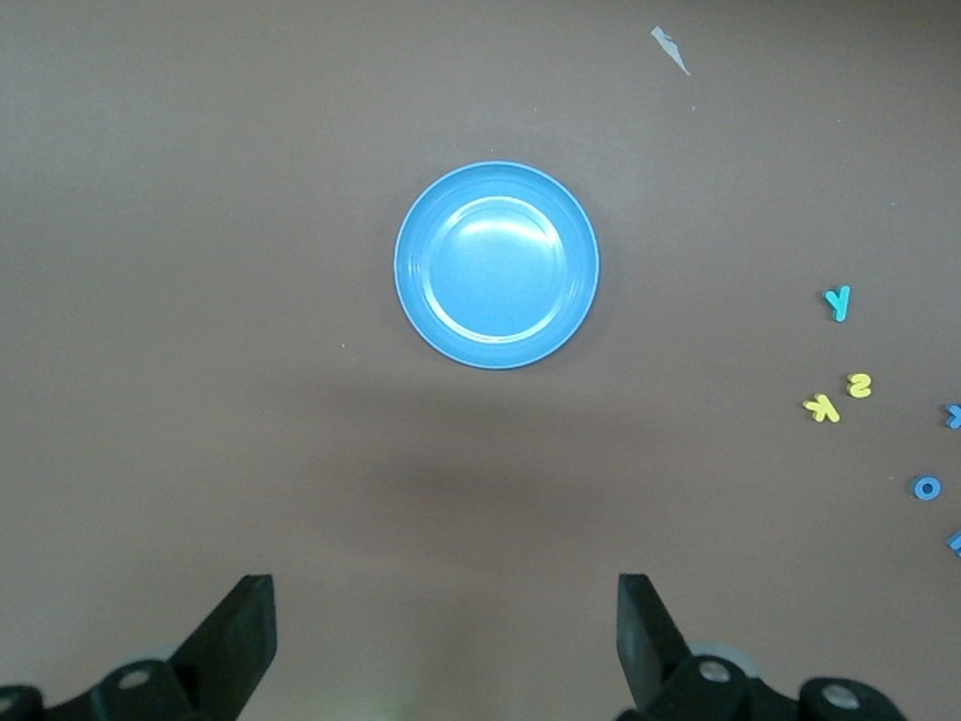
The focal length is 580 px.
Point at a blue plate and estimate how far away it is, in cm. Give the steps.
Pixel: (496, 262)
Opposite edges: (497, 161), (497, 368)
Size in the image = 368 - 161 = 207 px
True size ≈ 19.8 cm
Distance = focal length · true size / size in the image = 580 · 19.8 / 207 = 55.5 cm
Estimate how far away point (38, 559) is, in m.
0.66
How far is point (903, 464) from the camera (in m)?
0.60
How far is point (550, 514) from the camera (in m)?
0.62
